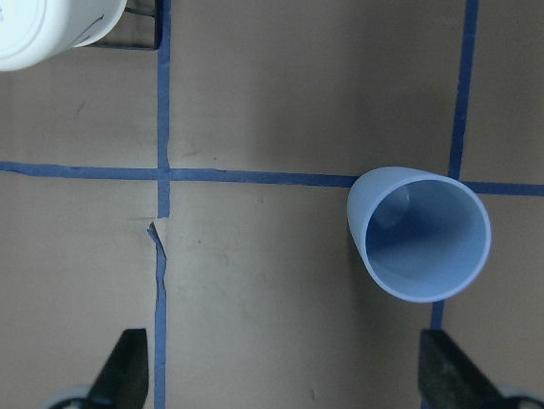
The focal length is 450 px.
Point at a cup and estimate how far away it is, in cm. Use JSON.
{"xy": [419, 225], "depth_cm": 35.0}
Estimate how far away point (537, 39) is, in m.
0.353
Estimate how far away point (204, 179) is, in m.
0.376
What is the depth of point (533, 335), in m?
0.392
